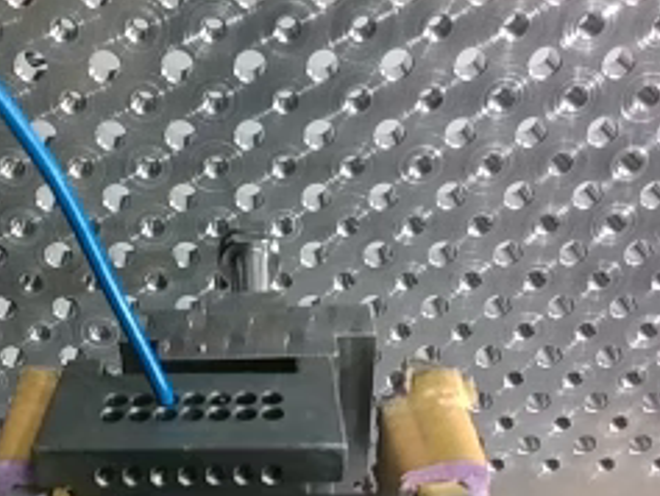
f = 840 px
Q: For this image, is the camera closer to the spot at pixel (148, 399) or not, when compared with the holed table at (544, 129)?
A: yes
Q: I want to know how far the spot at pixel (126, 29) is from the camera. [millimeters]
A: 222 mm
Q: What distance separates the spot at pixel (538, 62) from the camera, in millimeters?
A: 238 mm
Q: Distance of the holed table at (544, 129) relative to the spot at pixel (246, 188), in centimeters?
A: 8.6 cm
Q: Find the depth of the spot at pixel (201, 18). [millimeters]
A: 222 mm
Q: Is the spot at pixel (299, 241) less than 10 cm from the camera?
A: no
